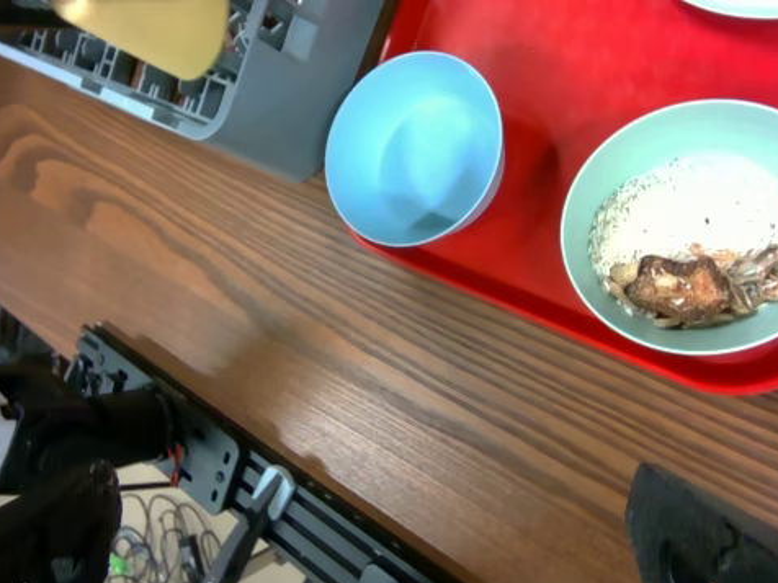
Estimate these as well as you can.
Prompt: In relation to the small pale green round bowl at (739, 128), is the small pale blue bowl at (415, 144) right or left in the image?
Response: Left.

Prompt: relative to the camera, is the small pale green round bowl at (739, 128) farther or closer than the small pale blue bowl at (415, 144)?
Response: Closer.

